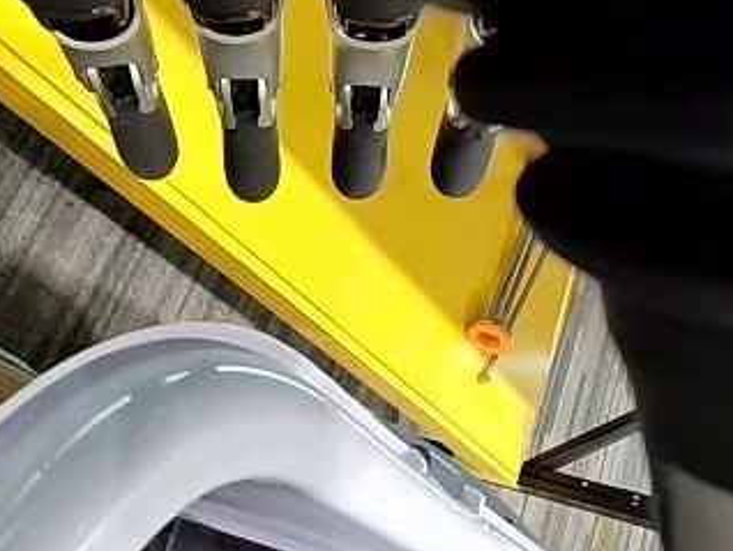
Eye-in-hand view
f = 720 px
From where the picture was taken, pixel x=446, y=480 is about 20 cm away.
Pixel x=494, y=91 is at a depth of 7 cm.
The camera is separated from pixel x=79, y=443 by 10 cm.
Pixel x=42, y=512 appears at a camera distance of 9 cm.
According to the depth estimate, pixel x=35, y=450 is 10 cm from the camera.
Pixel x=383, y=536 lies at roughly 16 cm from the camera.
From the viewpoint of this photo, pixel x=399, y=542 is 17 cm away.
